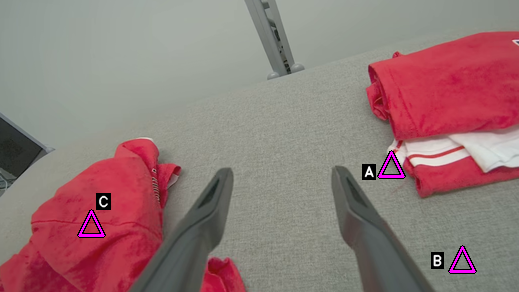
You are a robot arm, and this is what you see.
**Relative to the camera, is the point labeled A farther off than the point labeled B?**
Yes.

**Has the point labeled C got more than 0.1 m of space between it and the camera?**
Yes.

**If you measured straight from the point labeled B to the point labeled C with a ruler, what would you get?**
It's about 0.27 m.

